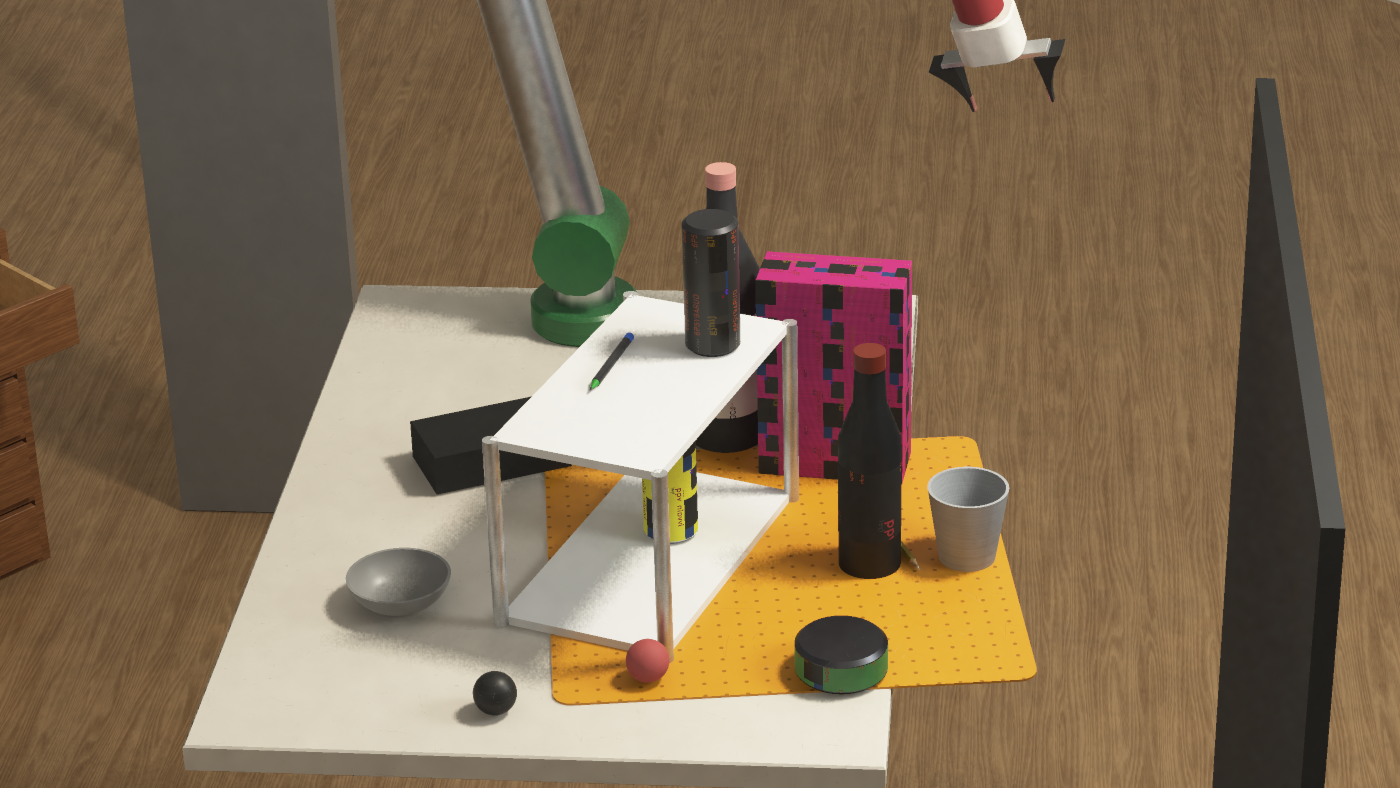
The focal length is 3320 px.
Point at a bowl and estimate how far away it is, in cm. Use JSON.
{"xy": [398, 580], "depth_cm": 317.0}
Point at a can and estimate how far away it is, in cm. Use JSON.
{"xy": [711, 282], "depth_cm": 309.8}
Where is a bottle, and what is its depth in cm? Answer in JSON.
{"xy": [869, 474], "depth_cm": 310.4}
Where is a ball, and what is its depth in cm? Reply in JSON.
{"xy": [494, 693], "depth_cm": 295.4}
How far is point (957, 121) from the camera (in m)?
6.249
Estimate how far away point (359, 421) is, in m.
3.458
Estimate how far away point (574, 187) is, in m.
3.527
